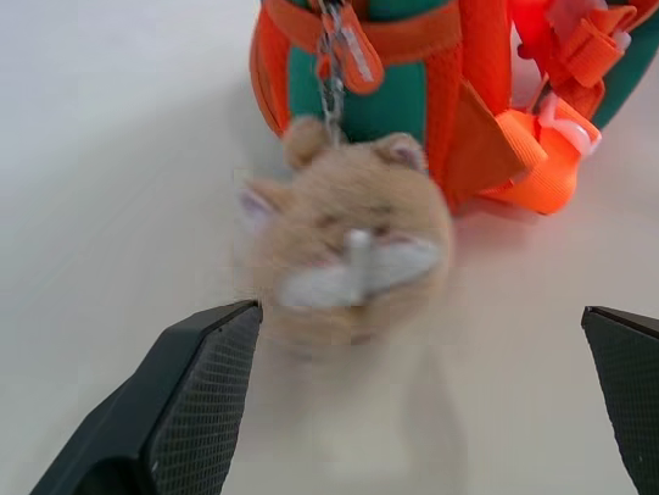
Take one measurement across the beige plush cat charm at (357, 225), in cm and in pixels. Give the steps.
Real span ~ 5.8 cm
Opposite edges: (254, 243), (446, 210)
Span in the image = sqrt((446 - 254)**2 + (243 - 210)**2) = 195 px
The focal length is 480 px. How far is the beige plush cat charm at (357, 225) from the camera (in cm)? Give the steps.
Depth = focal length * real span / span in the image = 480 * 5.8 / 195 = 14.3 cm
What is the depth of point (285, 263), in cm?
13.2
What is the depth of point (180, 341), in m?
0.074
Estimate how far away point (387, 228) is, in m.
0.135
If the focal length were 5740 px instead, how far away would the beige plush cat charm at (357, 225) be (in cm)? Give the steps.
Depth = focal length * real span / span in the image = 5740 * 5.8 / 195 = 170.7 cm
